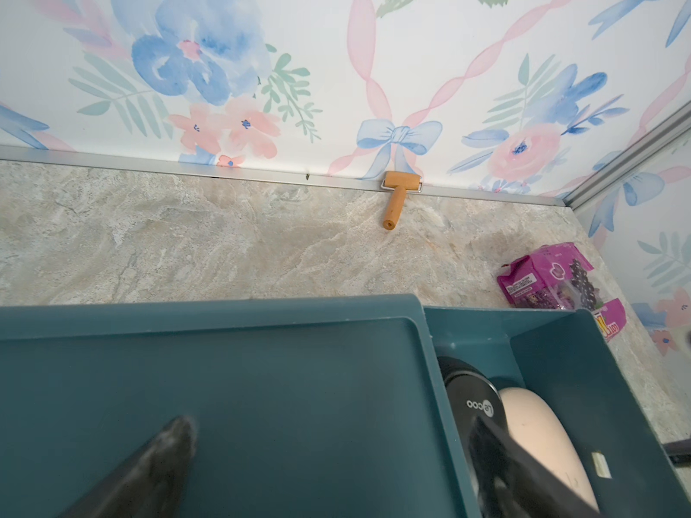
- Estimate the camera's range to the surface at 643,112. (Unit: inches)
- 21.4 in
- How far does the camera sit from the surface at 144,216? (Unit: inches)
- 13.8 in
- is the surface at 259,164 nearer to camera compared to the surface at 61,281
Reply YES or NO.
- NO
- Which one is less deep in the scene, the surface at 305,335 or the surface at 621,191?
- The surface at 305,335
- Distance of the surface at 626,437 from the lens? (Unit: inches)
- 7.7 in
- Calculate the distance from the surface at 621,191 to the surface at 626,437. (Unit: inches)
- 25.5 in
